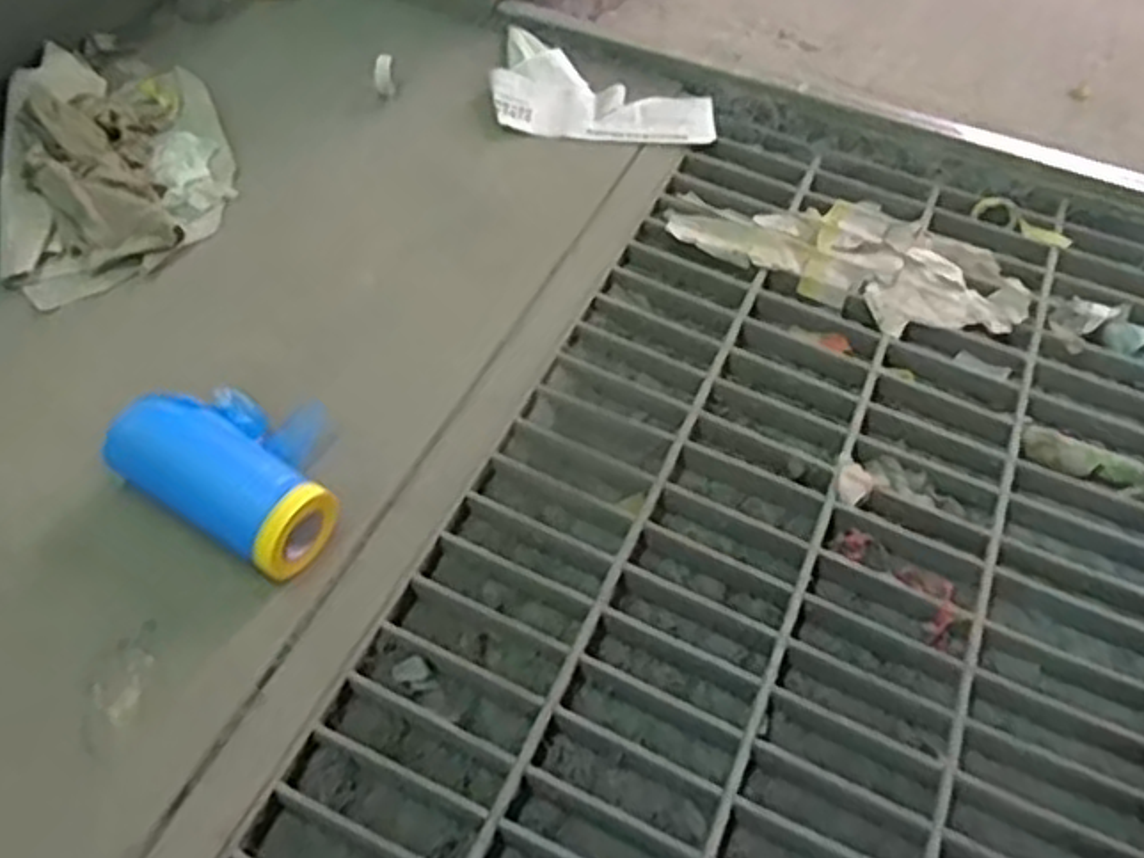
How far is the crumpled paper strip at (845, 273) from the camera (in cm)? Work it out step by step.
Edges: (677, 197), (1010, 333)
Real span: about 35.4 cm
Span in the image = sqrt((1010 - 677)^2 + (333 - 197)^2) = 360 px
Focal length: about 1050 px
Depth = focal length * real span / span in the image = 1050 * 35.4 / 360 = 103.2 cm
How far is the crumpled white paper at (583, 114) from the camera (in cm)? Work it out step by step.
Edges: (498, 65), (709, 145)
Real span: about 24.9 cm
Span in the image = sqrt((709 - 498)^2 + (145 - 65)^2) = 226 px
Depth = focal length * real span / span in the image = 1050 * 24.9 / 226 = 115.7 cm
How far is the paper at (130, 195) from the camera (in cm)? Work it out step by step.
Edges: (50, 44), (50, 313)
Real span: about 25.8 cm
Span in the image = 313 - 44 = 269 px
Depth = focal length * real span / span in the image = 1050 * 25.8 / 269 = 100.7 cm
